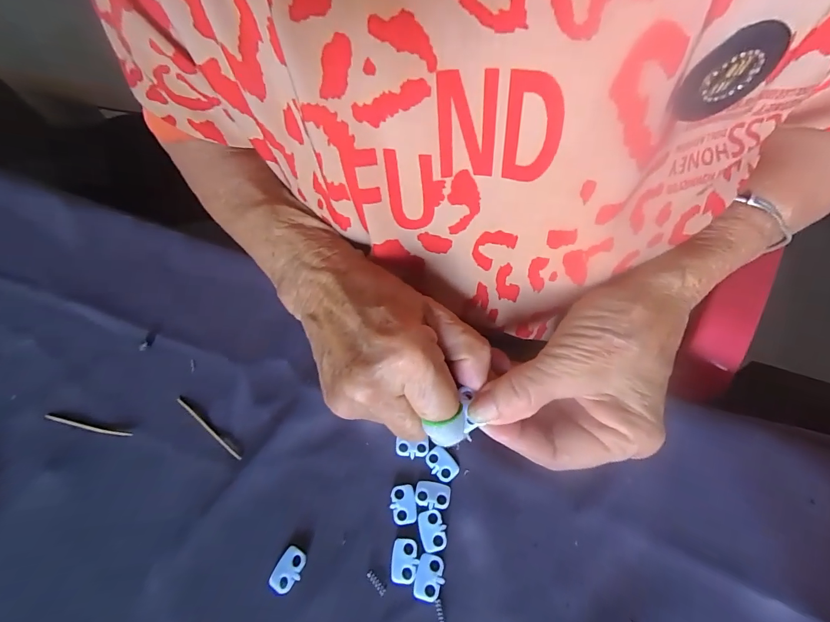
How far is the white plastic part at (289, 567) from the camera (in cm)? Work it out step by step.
Endpoints: (301, 549), (276, 593)
Actual span ~ 2.5 cm
Span in the image = sqrt((301 - 276)**2 + (593 - 549)**2) = 51 px
Focal length ~ 390 px
Distance = focal length * actual span / span in the image = 390 * 2.5 / 51 = 19.1 cm
